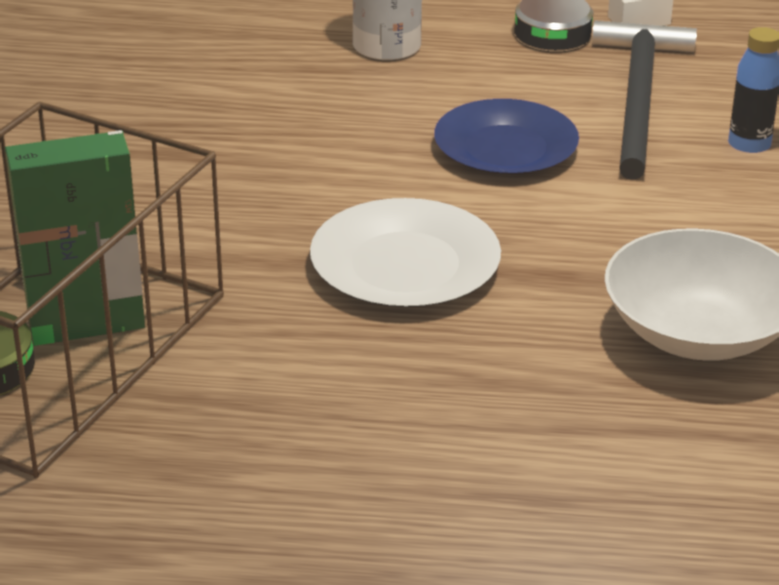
**Question:** How much distance separates the camera from the plate at pixel column 405, row 252? I need it in m. Format: JSON
**Answer:** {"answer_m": 1.64}

**Question:** In terms of distance to the camera, which is greater: the box at pixel column 70, row 226 or the can at pixel column 553, row 24? Format: JSON
**Answer:** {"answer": "can"}

**Question:** Tell me the distance between the camera and the spot at column 54, row 313. I need it in m. Format: JSON
**Answer:** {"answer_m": 1.52}

